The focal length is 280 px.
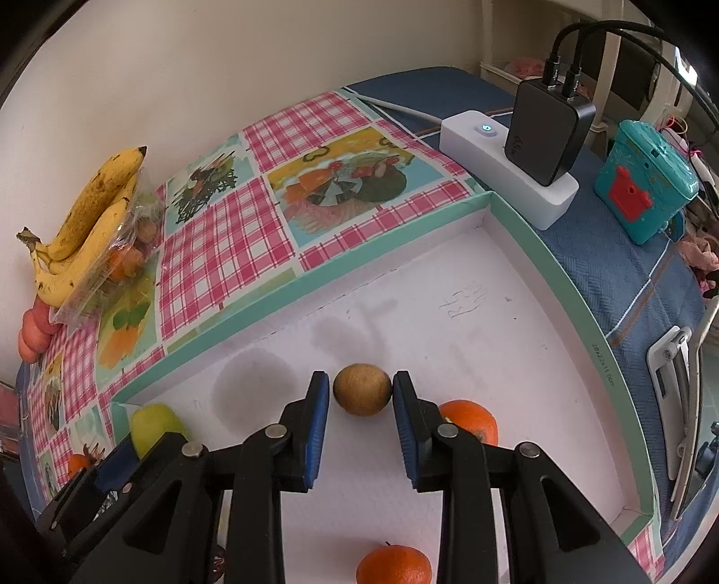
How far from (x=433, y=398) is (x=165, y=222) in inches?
12.00

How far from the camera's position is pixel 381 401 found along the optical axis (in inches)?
4.54

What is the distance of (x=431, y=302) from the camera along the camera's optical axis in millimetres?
146

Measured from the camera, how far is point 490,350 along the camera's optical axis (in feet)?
0.431

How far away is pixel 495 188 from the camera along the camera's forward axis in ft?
0.559

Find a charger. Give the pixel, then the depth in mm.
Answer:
(549,131), 104 mm

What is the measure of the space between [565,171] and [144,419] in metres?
0.305

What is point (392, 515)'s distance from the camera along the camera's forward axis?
0.110 metres

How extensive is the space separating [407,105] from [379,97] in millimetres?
41

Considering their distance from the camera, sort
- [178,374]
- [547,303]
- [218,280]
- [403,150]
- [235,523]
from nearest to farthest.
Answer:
[235,523], [547,303], [178,374], [218,280], [403,150]

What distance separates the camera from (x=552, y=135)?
0.342 feet

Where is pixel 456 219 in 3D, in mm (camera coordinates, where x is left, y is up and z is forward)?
(-54, 49, 141)

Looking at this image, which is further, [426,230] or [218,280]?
[218,280]

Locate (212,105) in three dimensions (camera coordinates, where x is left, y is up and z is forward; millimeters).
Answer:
(176, 246, 231)

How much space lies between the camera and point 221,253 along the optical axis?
18.7cm

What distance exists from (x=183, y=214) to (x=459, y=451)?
30.1 cm

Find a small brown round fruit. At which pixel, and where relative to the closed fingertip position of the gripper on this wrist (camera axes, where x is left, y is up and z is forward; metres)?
[362, 389], offset (-0.001, 0.002, -0.016)

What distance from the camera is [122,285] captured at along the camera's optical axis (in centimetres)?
21.3

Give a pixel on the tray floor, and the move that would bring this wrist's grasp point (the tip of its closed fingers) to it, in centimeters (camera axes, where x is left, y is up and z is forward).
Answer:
(472, 323), offset (-5.9, 2.9, 0.9)

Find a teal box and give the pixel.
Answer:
(645, 188)

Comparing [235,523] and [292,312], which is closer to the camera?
[235,523]
